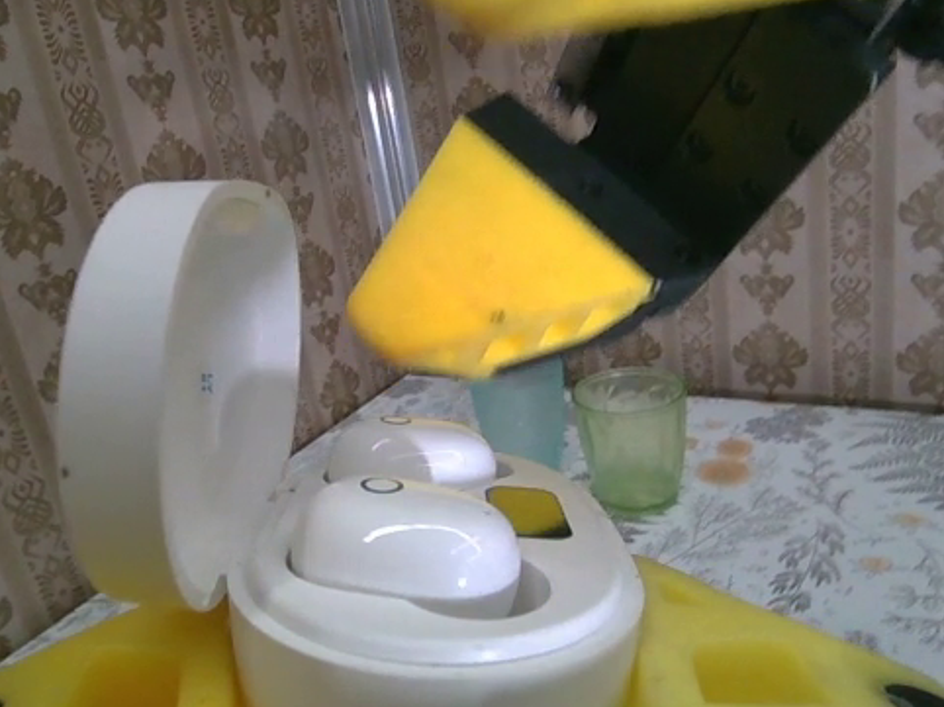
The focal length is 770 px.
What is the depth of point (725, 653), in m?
0.067
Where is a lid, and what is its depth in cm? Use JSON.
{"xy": [230, 337], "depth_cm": 8.2}
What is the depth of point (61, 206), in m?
0.581
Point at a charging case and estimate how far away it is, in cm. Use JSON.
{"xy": [377, 698], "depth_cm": 5.6}
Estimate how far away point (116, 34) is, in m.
0.615
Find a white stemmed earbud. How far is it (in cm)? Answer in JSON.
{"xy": [412, 541], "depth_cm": 6.4}
